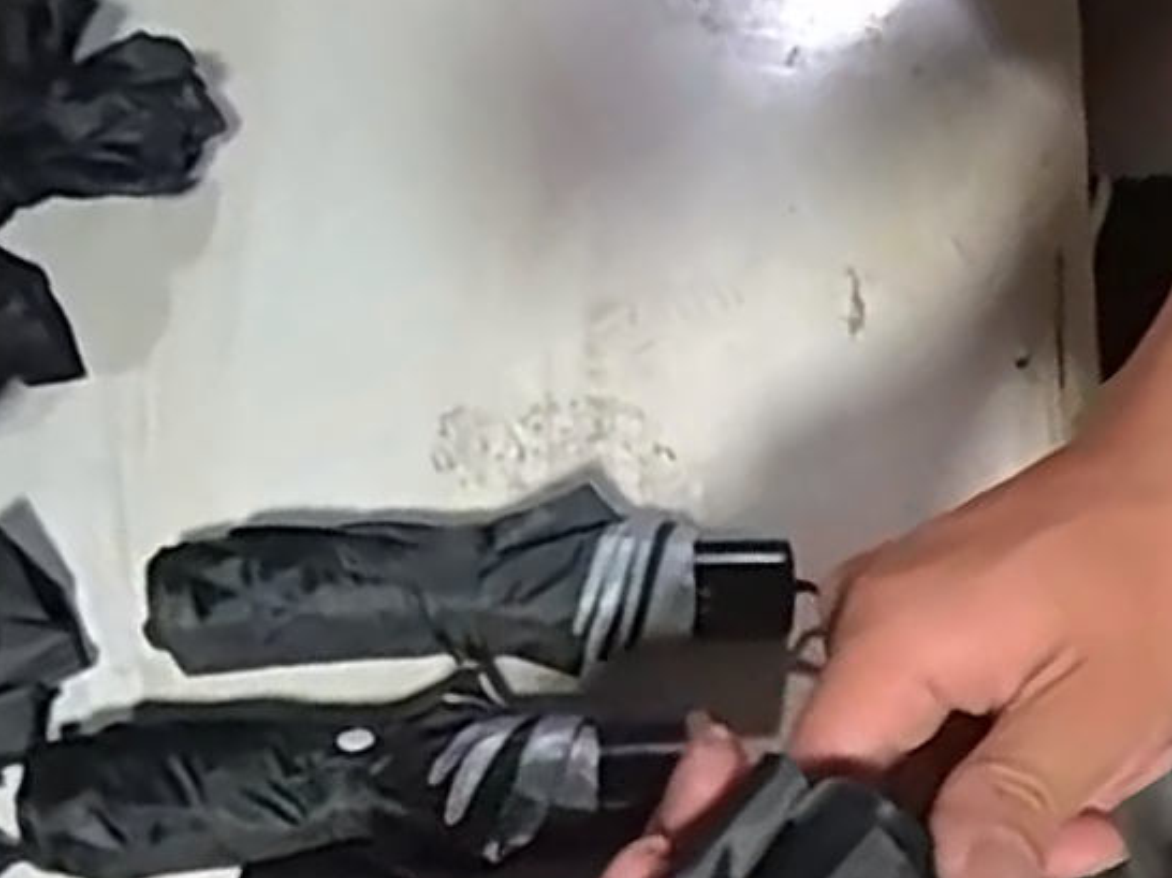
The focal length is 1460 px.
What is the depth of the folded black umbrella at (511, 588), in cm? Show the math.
Edge pixels: (145, 634), (791, 547)
Real size: about 25.5 cm
Size in pixels = sqrt((791 - 145)^2 + (634 - 547)^2) = 652 px
Depth = focal length * real size / size in pixels = 1460 * 25.5 / 652 = 57.1 cm
